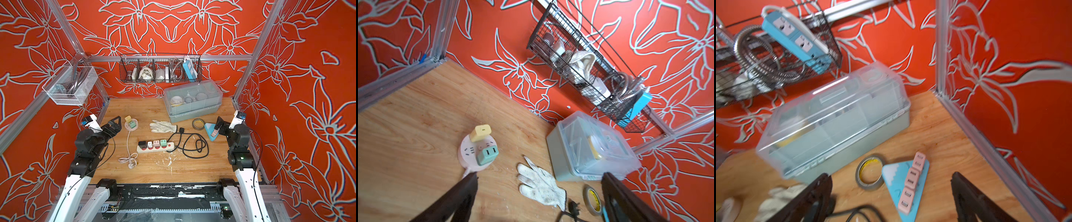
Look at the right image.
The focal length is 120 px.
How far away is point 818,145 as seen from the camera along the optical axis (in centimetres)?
34.1

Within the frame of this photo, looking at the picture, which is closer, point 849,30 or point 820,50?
point 820,50

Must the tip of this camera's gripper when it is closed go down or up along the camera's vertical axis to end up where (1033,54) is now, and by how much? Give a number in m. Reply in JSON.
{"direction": "up", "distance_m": 0.145}

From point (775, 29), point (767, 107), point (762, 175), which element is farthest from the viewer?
point (767, 107)

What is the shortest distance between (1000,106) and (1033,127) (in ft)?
0.249

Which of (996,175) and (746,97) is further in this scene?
(746,97)

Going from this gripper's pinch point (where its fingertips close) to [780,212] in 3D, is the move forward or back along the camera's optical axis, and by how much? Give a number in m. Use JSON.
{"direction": "back", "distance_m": 0.035}

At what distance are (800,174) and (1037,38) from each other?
60.6 centimetres

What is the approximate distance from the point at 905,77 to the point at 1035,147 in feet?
1.461

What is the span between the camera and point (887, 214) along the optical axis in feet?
1.027

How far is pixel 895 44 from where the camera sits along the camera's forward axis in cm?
48.7

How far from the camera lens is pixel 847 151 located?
391 millimetres

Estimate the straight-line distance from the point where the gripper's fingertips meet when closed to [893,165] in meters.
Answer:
0.271

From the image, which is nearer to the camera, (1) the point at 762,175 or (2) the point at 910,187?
(2) the point at 910,187

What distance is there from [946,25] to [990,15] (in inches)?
6.75

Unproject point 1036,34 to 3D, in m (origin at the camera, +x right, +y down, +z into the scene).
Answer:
(0.256, -0.121, 0.218)

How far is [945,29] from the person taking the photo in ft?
1.455

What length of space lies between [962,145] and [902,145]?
0.633 ft

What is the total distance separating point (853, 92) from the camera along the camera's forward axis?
35.7 cm

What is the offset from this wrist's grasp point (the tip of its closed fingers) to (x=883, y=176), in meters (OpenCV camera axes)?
(-0.019, 0.120, 0.241)

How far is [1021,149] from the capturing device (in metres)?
0.309

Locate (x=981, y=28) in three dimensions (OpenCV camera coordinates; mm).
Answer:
(231, -189, 314)

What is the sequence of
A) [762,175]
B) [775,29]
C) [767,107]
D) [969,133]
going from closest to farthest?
1. [775,29]
2. [969,133]
3. [762,175]
4. [767,107]

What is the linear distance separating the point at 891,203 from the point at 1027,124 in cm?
36.6

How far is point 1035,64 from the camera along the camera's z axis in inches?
9.07

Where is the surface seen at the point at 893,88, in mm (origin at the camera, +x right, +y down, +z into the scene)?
(9, -54, 360)

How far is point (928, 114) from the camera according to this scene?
515mm
